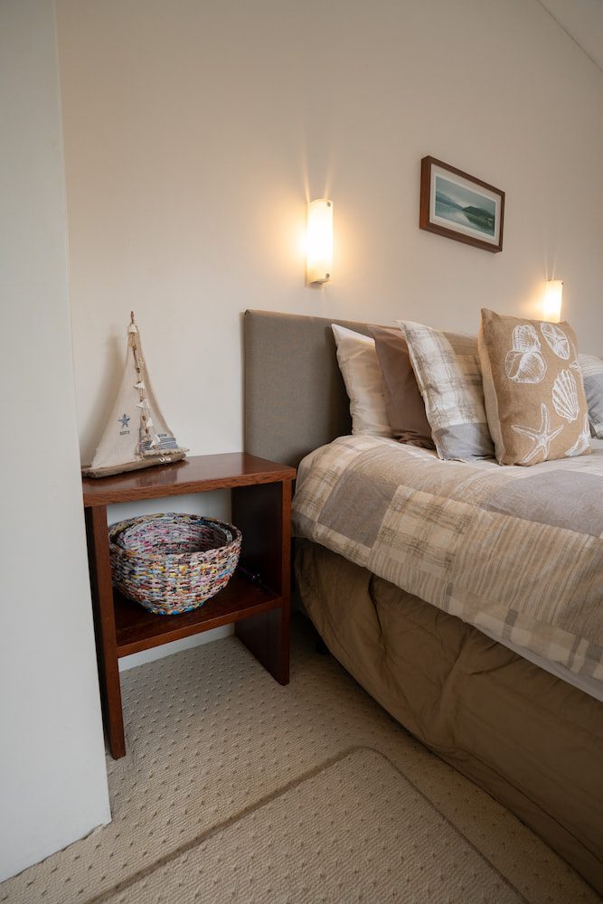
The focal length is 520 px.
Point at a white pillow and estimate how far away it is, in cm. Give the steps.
Pixel: (362, 381)
Edges: (344, 326), (376, 436)
Apparent span = √((376 - 344)² + (436 - 326)²) = 115 px
Real span ≈ 36.4 cm
Depth = focal length × real span / apparent span = 520 × 36.4 / 115 = 164.6 cm
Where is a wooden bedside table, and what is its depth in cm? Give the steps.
Pixel: (231, 604)
Edges: (104, 720), (275, 463)
Apparent span = √((275 - 104)² + (720 - 463)²) = 309 px
Real span ≈ 78.7 cm
Depth = focal length × real span / apparent span = 520 × 78.7 / 309 = 132.4 cm
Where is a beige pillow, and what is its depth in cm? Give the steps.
Pixel: (532, 390)
Edges: (513, 317), (550, 458)
Apparent span = √((550 - 513)² + (458 - 317)²) = 146 px
Real span ≈ 38.7 cm
Depth = focal length × real span / apparent span = 520 × 38.7 / 146 = 137.8 cm
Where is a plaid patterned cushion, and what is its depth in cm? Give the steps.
Pixel: (450, 390)
Edges: (428, 327), (472, 459)
Apparent span = √((472 - 428)² + (459 - 327)²) = 139 px
Real span ≈ 38.8 cm
Depth = focal length × real span / apparent span = 520 × 38.8 / 139 = 145.2 cm
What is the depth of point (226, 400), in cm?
157.3
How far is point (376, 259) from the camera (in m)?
1.889
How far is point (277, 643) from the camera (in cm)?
143.0
